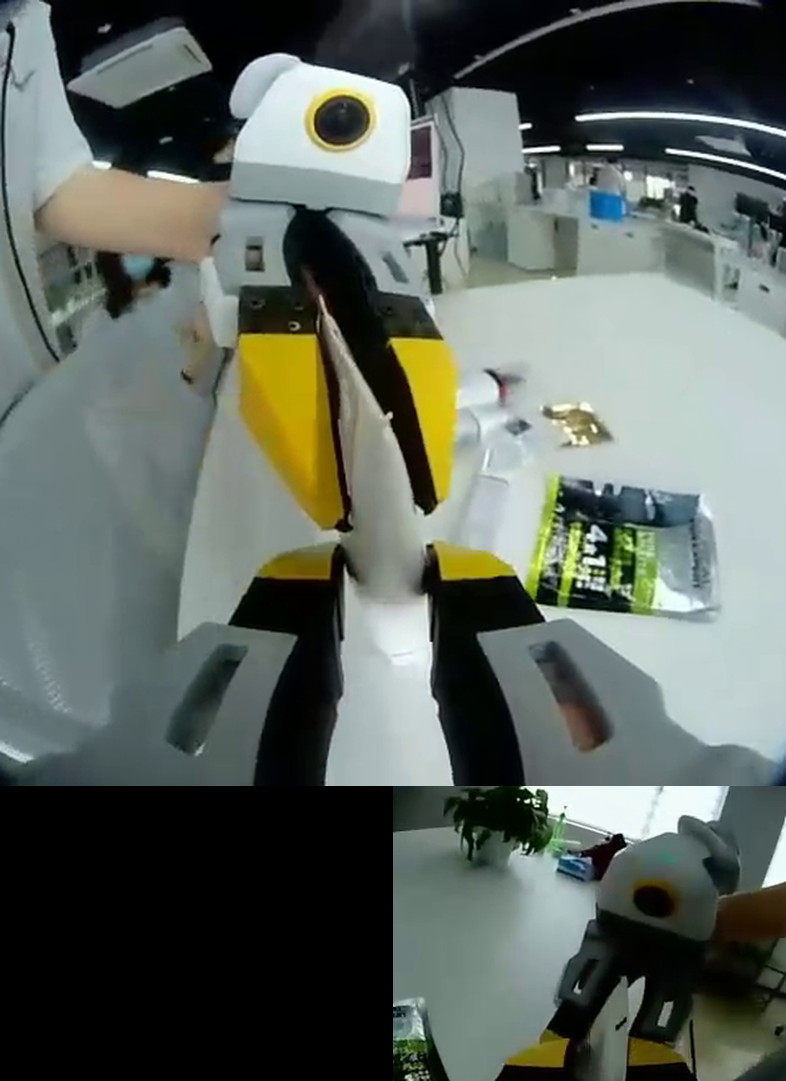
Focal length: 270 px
Operator: Tell me the distance between the camera and the surface at (657, 886). A rough figure will do.
Robot: 141 mm.
Operator: I want to know how far the surface at (688, 923) is from the camera. A rough figure will do.
Robot: 149 mm.
Operator: What's the depth of the surface at (426, 807) in this frame? A rough figure will do.
Robot: 2191 mm.
Operator: When you look at this photo, can you tell me which of the two, the surface at (564, 953) or the surface at (762, 873), is positioned farther away from the camera that took it?
Robot: The surface at (762, 873).
